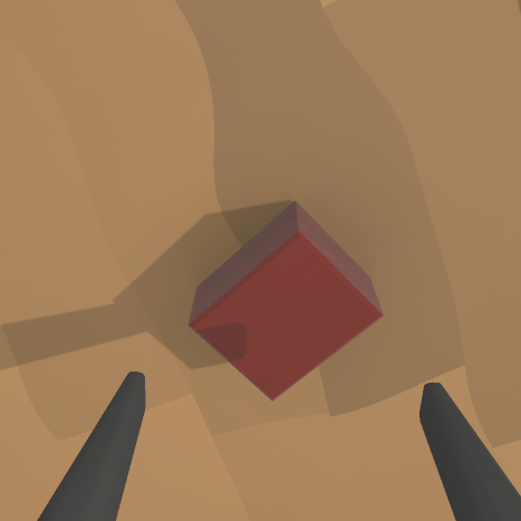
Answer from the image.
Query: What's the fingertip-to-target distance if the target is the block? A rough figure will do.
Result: 5 cm.
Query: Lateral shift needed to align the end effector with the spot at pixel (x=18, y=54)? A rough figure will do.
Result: 9 cm to the left.
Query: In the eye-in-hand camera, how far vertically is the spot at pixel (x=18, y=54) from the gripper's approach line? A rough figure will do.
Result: 8 cm up.
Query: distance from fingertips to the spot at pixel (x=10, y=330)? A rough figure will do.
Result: 14 cm.
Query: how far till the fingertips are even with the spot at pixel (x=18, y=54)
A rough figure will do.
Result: 8 cm.
